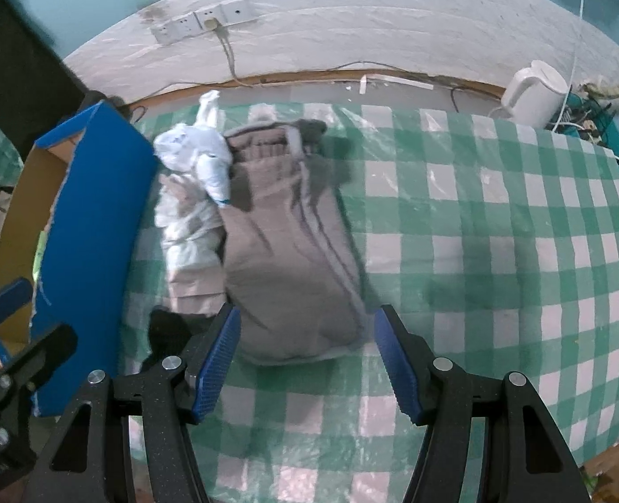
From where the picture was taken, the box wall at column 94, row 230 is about 20 centimeters away.
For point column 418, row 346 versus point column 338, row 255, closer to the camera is point column 418, row 346.
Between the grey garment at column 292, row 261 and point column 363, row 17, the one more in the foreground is the grey garment at column 292, row 261.
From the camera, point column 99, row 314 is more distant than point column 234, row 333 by 10 centimeters.
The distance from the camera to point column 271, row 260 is 21 centimeters.
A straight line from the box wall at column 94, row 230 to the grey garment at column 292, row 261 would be 19 centimeters long.
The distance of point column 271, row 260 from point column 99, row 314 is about 18 centimeters.
